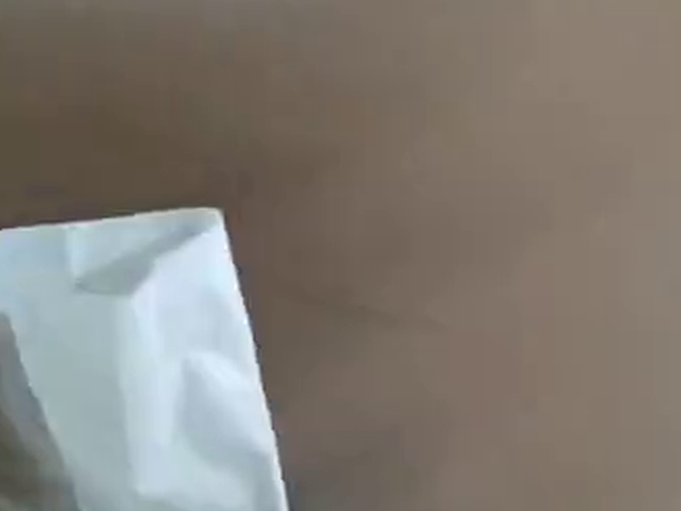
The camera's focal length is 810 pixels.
**Question:** How far is the spot at (285, 217) from me, looking through this camera?
**Answer:** Approx. 17.3 centimeters

**Question:** Out of the spot at (273, 389) and the spot at (100, 40), which one is the farther away?
**Answer:** The spot at (273, 389)

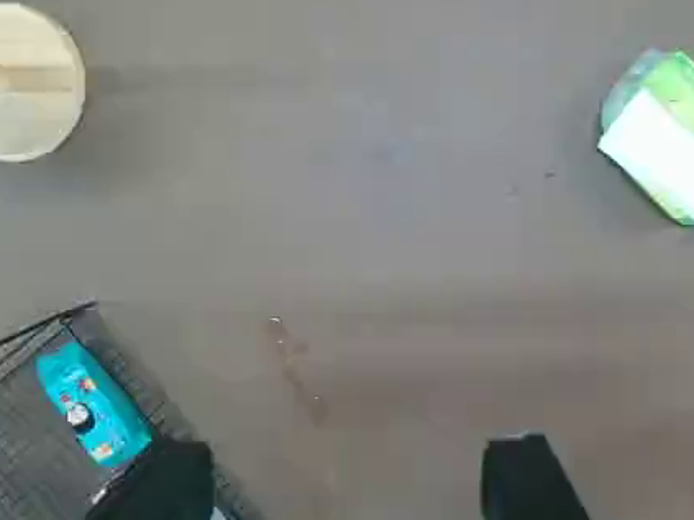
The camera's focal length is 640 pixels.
**Question:** How far is the spot at (557, 207) from me, looking through this camera?
**Answer:** Approx. 58.1 centimeters

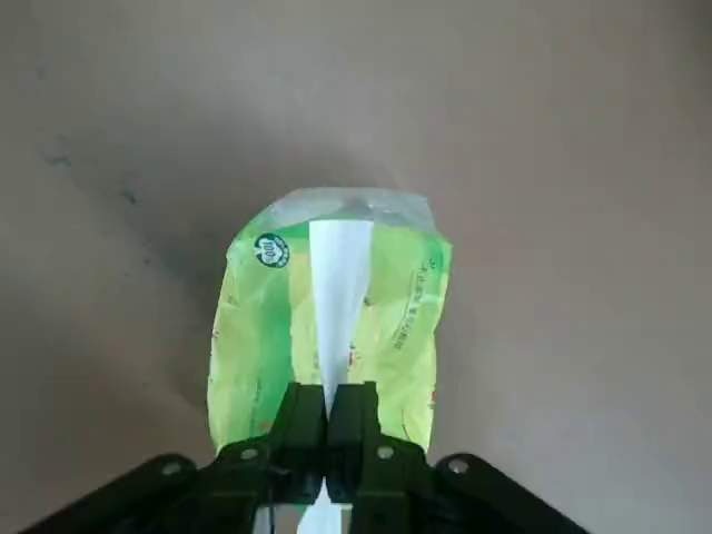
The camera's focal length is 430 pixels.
**Question:** How far is the spot at (429, 448) from me, looking through this camera?
**Answer:** Approx. 25.5 centimeters

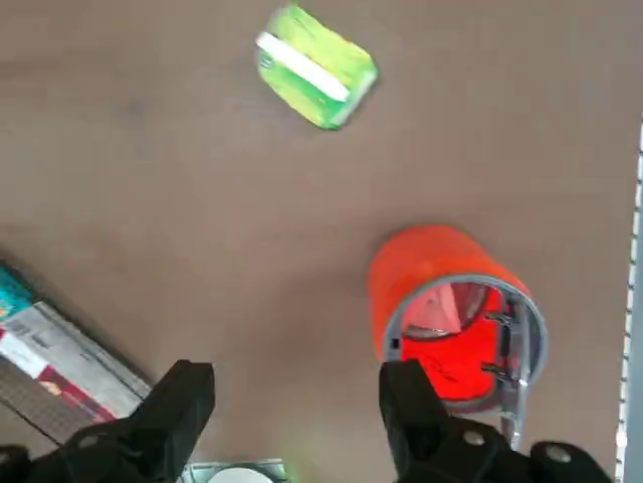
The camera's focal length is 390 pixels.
**Question:** How far is the spot at (370, 122) from me, looking through this camera?
**Answer:** Approx. 54.3 centimeters

